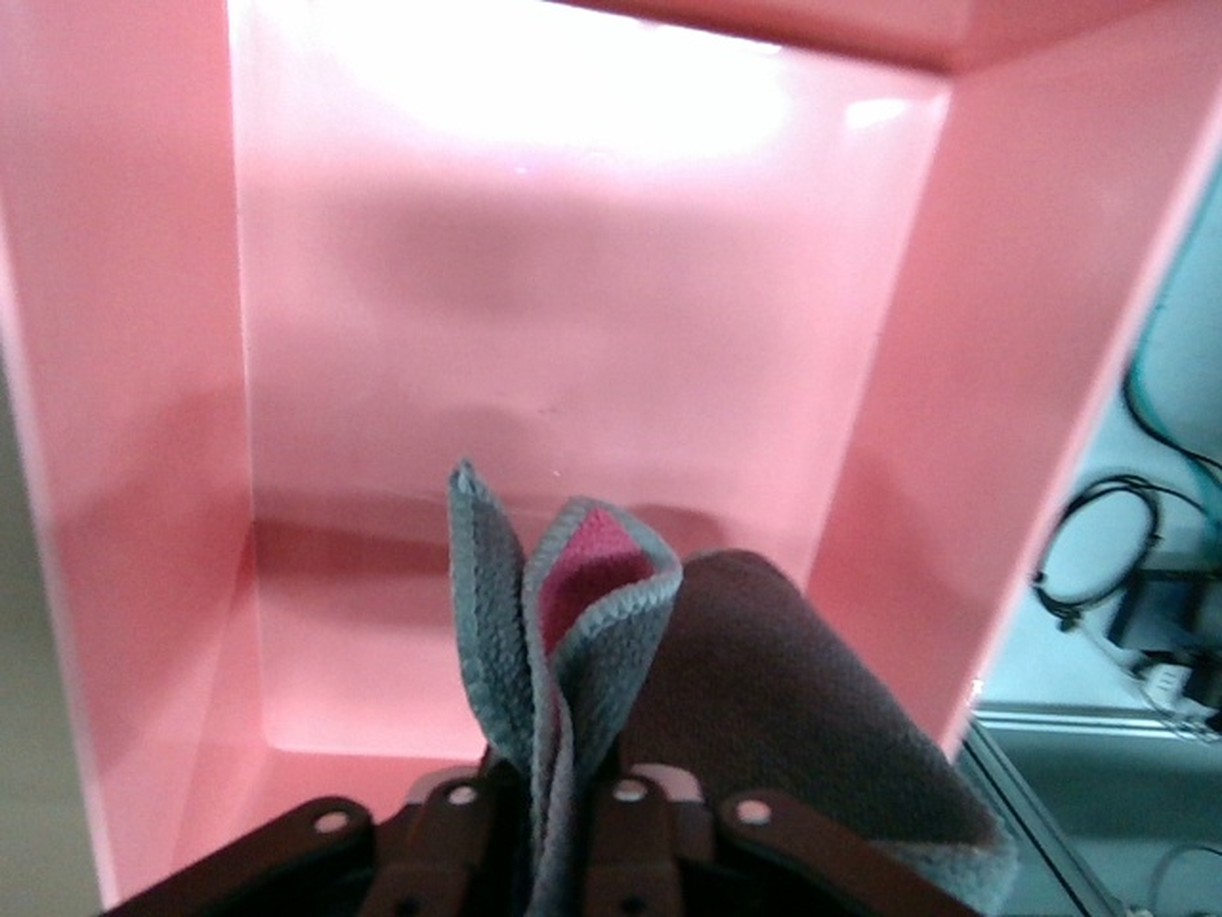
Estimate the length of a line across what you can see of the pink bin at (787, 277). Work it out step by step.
Physical size: about 24.7 cm
Edge pixels: (23, 451), (1075, 451)
Size in the image = 1075 - 23 = 1052 px
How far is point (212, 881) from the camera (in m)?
0.095
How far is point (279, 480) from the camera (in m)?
0.265
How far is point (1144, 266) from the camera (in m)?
0.171
